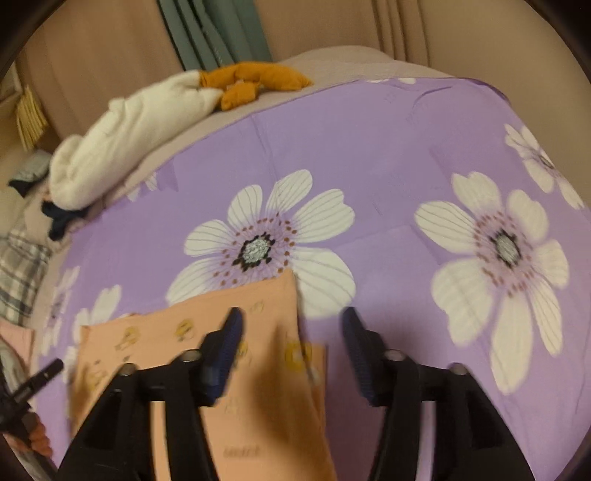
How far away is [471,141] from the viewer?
0.266 metres

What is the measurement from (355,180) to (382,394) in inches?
10.51

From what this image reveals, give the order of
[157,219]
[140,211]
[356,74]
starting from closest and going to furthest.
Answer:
[157,219]
[140,211]
[356,74]

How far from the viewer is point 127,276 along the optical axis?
0.300 metres

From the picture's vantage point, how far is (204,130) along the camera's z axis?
15.52 inches

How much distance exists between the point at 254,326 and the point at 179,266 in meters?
0.152

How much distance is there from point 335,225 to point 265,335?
0.138 metres

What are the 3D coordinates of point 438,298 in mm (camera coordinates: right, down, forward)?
(127, 38, 171)

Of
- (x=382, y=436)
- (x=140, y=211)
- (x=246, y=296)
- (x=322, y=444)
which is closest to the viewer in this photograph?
(x=382, y=436)

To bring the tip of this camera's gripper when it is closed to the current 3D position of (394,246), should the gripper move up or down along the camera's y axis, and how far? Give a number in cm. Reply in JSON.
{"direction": "up", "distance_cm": 4.5}

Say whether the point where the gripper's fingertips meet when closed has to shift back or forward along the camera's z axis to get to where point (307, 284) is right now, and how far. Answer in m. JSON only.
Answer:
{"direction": "forward", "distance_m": 0.086}

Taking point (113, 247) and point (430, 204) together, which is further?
point (113, 247)

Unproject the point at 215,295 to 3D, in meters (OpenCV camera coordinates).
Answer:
(-0.086, 0.044, 0.233)

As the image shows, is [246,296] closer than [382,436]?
No

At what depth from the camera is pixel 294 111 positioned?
13.57 inches

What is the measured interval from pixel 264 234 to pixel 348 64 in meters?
0.693

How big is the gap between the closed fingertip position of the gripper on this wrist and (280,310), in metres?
0.071

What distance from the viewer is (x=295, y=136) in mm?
345

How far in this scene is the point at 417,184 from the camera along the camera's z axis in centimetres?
25.2

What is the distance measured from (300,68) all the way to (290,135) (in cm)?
52.3

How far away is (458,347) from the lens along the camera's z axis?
0.464 ft

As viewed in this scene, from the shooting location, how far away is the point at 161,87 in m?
0.383

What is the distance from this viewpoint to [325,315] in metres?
0.193

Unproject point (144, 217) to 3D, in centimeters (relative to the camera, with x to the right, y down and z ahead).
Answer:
(-30.2, -7.6, 38.3)

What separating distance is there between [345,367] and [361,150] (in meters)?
0.290

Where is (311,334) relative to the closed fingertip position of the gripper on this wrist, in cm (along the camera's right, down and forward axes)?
(1.3, 3.1, 5.6)
